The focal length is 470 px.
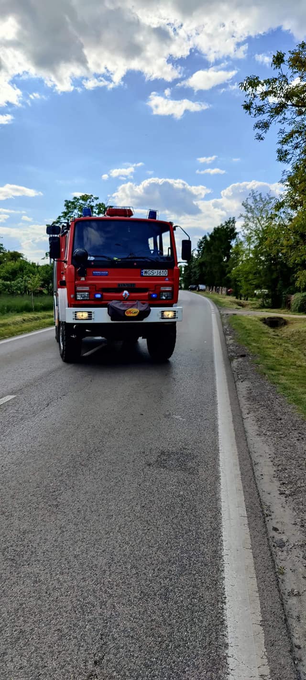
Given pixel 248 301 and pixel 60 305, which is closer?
pixel 60 305

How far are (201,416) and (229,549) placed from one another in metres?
2.85

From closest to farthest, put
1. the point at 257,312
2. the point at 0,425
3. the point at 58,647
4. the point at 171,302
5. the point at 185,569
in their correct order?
the point at 58,647
the point at 185,569
the point at 0,425
the point at 171,302
the point at 257,312

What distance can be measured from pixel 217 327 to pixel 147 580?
14.5m

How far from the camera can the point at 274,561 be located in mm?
2768

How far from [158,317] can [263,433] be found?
4.14 meters

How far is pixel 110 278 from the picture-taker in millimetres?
8531

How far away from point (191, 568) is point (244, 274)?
144 feet

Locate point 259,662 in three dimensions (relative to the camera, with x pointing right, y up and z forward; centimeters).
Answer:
(46, -140, 203)

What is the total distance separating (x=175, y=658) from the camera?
2004 mm

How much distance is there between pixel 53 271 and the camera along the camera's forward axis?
12.6m

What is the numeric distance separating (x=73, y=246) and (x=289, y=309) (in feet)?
81.5

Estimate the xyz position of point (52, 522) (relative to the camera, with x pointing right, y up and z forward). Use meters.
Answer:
(-0.66, -1.21, 3.10)

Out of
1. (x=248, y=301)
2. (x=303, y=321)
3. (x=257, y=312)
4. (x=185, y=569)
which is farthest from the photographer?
(x=248, y=301)

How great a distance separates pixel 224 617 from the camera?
229 centimetres

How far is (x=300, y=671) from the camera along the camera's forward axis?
1.98 meters

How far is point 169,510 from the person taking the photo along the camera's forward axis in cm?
331

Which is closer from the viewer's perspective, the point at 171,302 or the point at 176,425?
the point at 176,425

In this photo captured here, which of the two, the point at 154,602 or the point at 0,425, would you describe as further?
the point at 0,425

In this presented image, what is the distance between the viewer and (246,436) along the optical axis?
197 inches

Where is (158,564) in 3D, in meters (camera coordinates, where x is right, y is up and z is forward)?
(0.03, -1.28, 2.67)

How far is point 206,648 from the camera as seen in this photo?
208 cm

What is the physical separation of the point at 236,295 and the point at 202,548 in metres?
65.8
